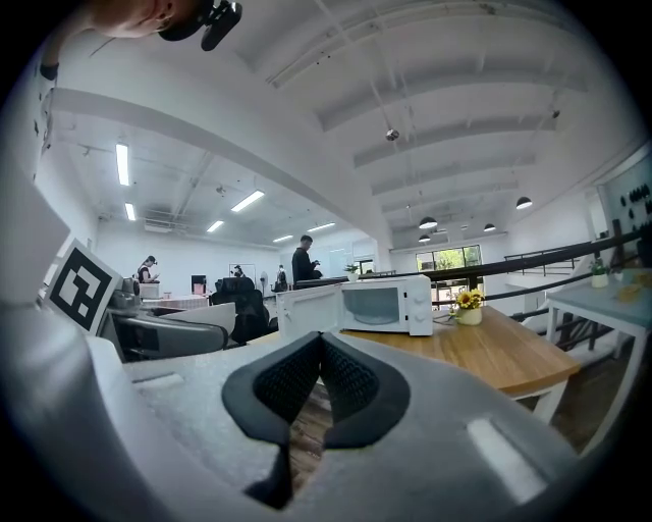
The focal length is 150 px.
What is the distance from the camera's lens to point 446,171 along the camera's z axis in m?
3.12

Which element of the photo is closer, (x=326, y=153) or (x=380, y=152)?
(x=326, y=153)

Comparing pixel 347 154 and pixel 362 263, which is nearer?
pixel 347 154

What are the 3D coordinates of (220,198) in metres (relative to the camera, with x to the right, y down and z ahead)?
(-2.922, -1.719, 3.728)

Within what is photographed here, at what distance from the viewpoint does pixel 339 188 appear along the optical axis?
2.59m

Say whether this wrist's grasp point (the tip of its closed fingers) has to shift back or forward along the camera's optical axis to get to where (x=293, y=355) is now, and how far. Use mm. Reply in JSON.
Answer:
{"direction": "back", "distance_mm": 30}

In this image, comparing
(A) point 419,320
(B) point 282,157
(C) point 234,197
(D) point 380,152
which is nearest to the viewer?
(A) point 419,320

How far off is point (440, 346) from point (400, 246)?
589.0 cm

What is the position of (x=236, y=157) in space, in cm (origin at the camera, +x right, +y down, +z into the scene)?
(-81.4, -94.9, 117.8)

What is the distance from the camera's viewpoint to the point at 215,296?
1.24 m

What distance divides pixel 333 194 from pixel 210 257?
205.40 inches

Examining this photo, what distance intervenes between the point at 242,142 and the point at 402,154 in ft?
11.02

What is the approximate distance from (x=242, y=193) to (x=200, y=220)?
7.875 ft

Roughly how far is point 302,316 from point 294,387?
52.4cm

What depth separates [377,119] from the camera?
2.10m

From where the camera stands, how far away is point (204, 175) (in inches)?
107.87

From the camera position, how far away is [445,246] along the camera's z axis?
485.1 cm

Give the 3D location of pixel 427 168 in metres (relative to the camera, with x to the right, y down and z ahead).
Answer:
(2.673, -2.339, 3.225)

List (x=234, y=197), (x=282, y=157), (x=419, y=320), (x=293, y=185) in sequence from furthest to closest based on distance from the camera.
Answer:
(x=234, y=197) → (x=293, y=185) → (x=282, y=157) → (x=419, y=320)

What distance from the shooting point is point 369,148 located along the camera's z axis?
287.4cm

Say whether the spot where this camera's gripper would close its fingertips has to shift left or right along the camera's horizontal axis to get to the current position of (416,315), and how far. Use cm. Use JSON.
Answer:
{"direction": "right", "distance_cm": 39.2}

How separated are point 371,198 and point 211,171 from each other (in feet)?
13.54

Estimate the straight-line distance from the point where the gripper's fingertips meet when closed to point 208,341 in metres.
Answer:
0.09

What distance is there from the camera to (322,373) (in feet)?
0.32

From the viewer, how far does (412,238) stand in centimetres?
550.1

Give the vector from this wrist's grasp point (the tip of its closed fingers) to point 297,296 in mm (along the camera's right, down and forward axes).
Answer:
(-92, 87, 464)

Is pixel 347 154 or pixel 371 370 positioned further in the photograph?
pixel 347 154
